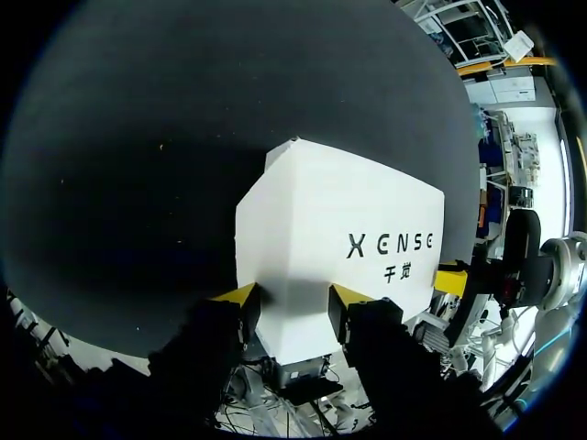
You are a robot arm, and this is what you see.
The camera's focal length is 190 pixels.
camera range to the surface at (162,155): 102 millimetres
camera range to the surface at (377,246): 120 millimetres
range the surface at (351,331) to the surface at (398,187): 106 millimetres
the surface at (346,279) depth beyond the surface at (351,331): 42 millimetres
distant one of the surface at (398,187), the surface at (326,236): The surface at (398,187)
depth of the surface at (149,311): 104 millimetres
